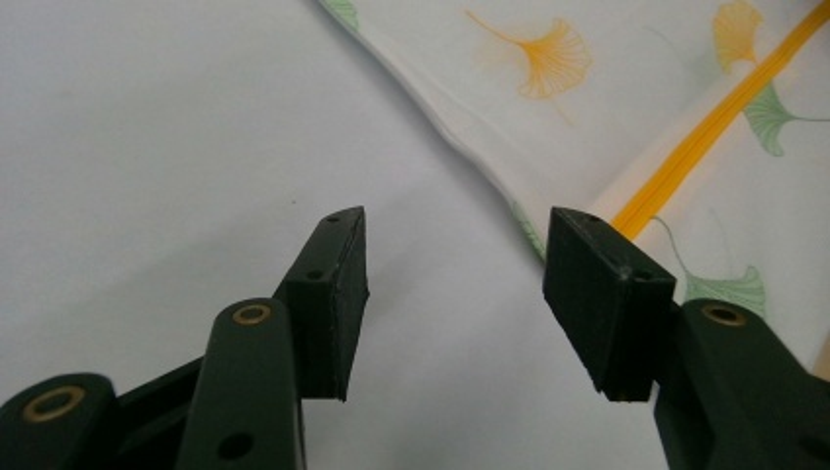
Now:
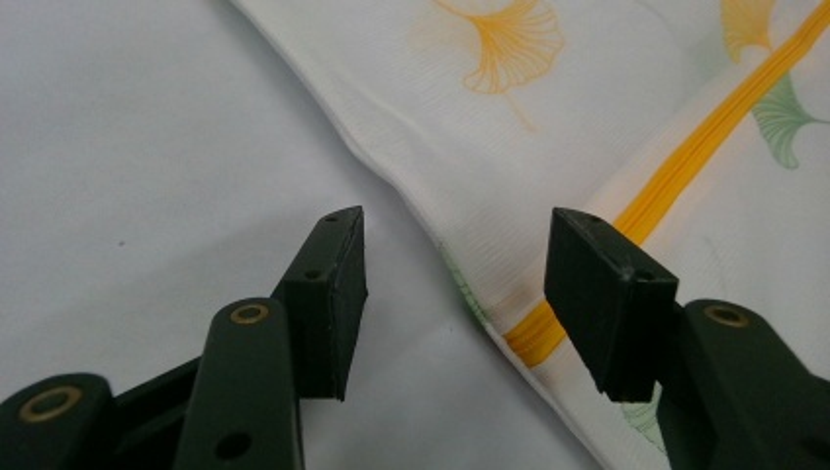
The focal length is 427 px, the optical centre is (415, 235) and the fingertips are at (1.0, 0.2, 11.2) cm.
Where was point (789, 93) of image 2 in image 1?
[773, 96]
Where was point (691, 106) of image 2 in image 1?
[693, 108]
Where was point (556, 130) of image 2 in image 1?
[590, 126]
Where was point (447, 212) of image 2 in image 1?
[520, 185]
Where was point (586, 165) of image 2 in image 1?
[614, 152]
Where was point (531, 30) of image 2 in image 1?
[566, 51]
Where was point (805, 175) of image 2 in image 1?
[790, 161]
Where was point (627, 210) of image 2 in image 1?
[645, 186]
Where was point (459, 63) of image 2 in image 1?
[513, 76]
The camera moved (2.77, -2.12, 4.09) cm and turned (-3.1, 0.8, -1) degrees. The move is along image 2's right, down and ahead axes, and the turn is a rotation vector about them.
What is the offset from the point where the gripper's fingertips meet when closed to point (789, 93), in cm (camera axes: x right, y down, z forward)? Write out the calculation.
In image 1: (773, 96)
Lens distortion: small, but the parallax is too slight for a reliable depth
Depth by eye ≈ 18.7 cm
Right of the camera ≈ 16.6 cm
Down from the camera ≈ -6.3 cm
Offset = (right, down, depth) - fingertips = (16.6, -6.3, 18.7) - (1.0, 0.2, 11.2) = (15.6, -6.5, 7.5) cm
Between the fingers? no
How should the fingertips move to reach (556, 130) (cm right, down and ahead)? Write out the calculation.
In image 1: (590, 126)
Lens distortion: small
With the camera's turn undone = (590, 126) rotated by (3.1, -0.8, 1) degrees = (588, 105)
Parallax in x = 588 - 556 = 32 px
Pixels from centre = 588 - 415 = 173 px
Depth = (focal length · move right - pixels from centre · move ahead) / parallax = (427 · 2.77 - 173 · 4.09) / 32 = (1182.79 - 707.57) / 32 = 475.22 / 32 = 14.9 cm
Right of the camera = (x - centre x) · depth / focal length = (556 - 415) · 14.9 / 427 = 4.9 cm
Down from the camera = (y - centre y) · depth / focal length = (130 - 235) · 14.9 / 427 = -3.7 cm
Offset = (right, down, depth) - fingertips = (4.9, -3.7, 14.9) - (1.0, 0.2, 11.2) = (3.9, -3.9, 3.7) cm
Between the fingers? no
